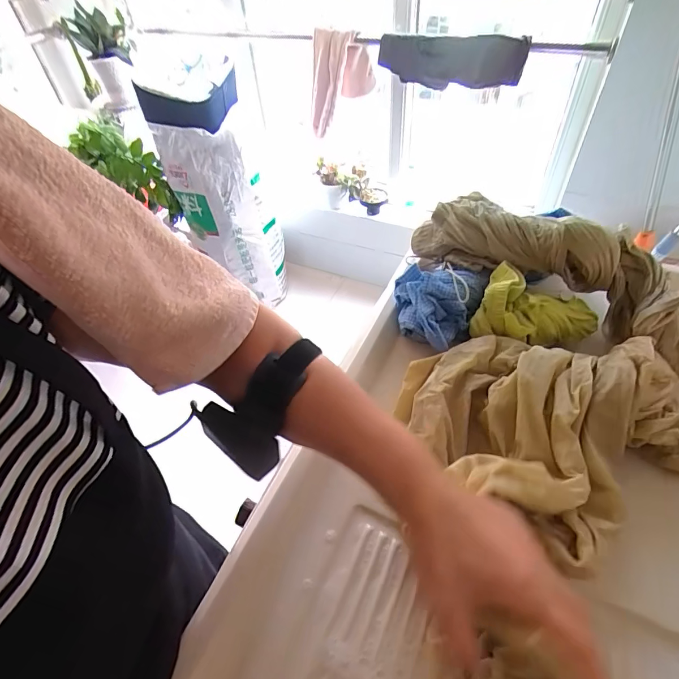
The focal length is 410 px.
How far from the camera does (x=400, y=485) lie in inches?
11.55

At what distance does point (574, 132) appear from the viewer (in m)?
1.499

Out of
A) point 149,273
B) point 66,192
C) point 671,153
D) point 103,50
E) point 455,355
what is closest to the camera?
point 66,192

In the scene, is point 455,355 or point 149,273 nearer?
point 149,273

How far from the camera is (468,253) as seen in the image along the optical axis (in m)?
0.536

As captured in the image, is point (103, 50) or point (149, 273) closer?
point (149, 273)

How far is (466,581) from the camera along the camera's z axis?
26.8 cm

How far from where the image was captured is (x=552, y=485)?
12.76 inches

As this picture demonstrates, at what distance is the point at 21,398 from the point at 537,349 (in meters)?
0.418

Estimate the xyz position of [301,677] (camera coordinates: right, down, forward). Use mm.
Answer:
(-29, 257, 312)

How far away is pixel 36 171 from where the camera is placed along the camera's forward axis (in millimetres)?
190

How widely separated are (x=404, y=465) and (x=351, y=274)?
1.699 metres

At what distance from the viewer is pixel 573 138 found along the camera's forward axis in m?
1.537

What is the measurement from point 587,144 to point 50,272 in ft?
4.730

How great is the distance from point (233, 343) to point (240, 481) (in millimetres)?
263

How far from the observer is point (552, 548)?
12.63 inches

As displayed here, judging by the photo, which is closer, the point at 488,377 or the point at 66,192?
the point at 66,192

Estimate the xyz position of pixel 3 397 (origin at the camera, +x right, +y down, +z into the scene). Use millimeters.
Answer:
(-139, 24, 169)

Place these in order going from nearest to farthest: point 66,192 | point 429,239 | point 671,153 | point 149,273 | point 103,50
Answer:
point 66,192 → point 149,273 → point 429,239 → point 671,153 → point 103,50

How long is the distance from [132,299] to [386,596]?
1.024 feet

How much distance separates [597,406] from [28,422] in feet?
1.429

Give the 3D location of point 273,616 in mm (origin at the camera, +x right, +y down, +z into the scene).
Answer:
(-54, 225, 334)

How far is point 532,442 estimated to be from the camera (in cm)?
38.0
